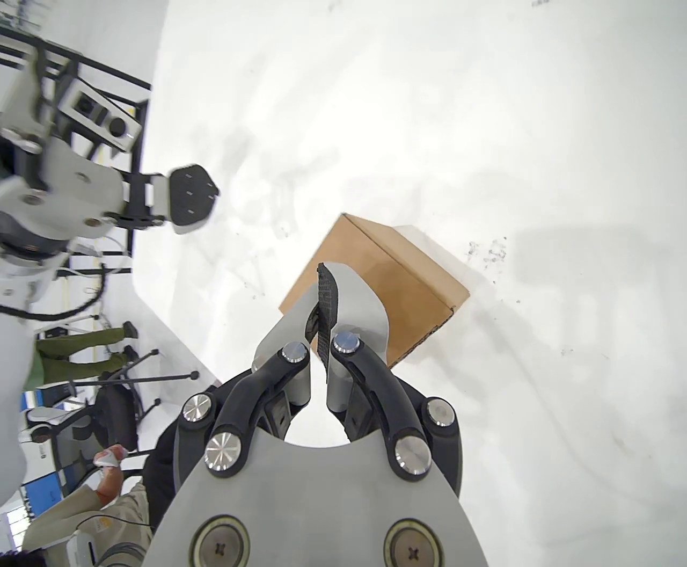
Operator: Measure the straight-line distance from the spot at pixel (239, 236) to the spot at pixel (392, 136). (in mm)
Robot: 212
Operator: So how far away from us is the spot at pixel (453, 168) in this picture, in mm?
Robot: 184
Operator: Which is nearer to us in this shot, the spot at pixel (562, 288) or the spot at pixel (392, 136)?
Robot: spot at pixel (562, 288)
